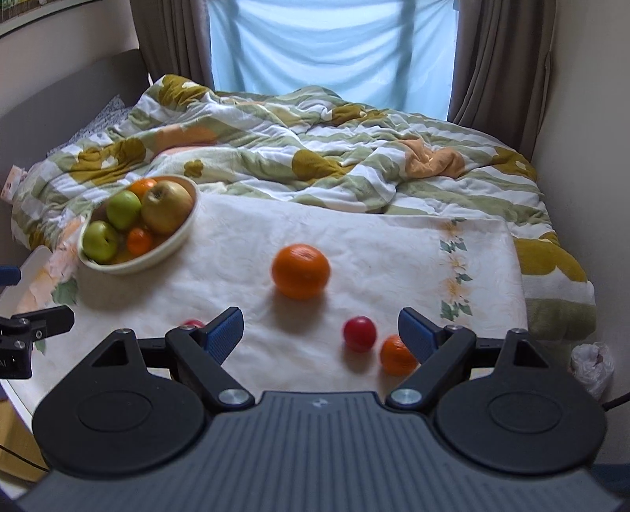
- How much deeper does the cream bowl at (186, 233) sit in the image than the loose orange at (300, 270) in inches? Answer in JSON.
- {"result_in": 2.5}
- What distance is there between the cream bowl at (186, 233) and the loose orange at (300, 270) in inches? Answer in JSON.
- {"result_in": 6.4}
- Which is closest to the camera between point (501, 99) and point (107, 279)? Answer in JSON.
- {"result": "point (107, 279)"}
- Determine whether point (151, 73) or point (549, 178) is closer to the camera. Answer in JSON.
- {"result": "point (549, 178)"}
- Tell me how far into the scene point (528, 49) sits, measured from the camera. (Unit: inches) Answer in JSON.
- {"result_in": 30.9}
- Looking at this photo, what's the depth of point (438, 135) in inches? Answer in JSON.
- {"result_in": 38.5}
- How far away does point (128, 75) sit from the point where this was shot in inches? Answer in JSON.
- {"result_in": 46.3}
